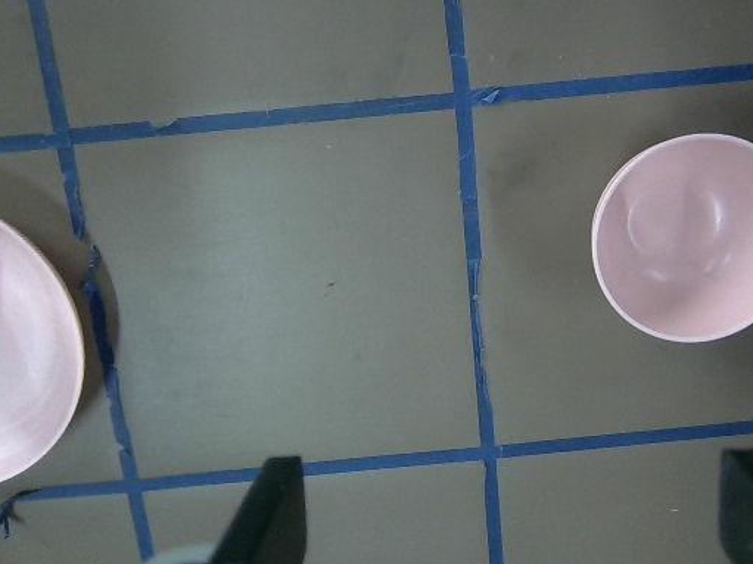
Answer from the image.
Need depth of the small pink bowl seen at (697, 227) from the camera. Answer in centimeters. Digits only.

42.2

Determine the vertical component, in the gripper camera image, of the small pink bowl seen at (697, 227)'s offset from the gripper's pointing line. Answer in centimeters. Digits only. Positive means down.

-2.8

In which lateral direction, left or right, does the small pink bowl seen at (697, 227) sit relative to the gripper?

right

